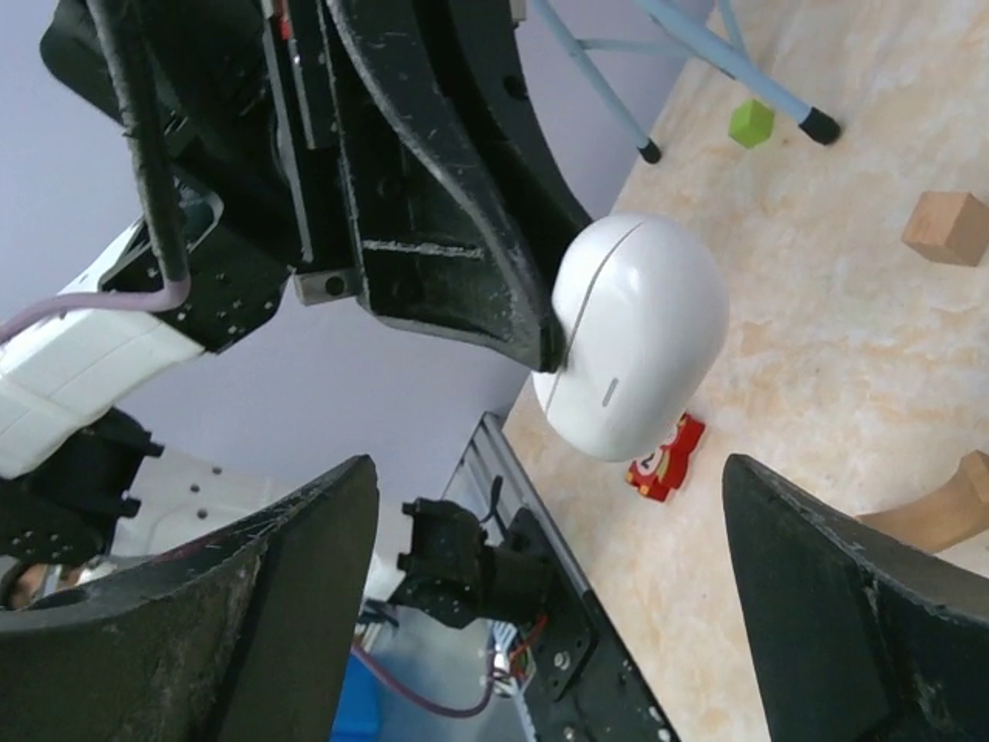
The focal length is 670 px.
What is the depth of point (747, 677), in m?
0.397
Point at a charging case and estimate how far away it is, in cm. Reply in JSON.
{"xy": [638, 297], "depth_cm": 12.9}
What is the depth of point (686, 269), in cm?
12.8
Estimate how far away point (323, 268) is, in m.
0.198
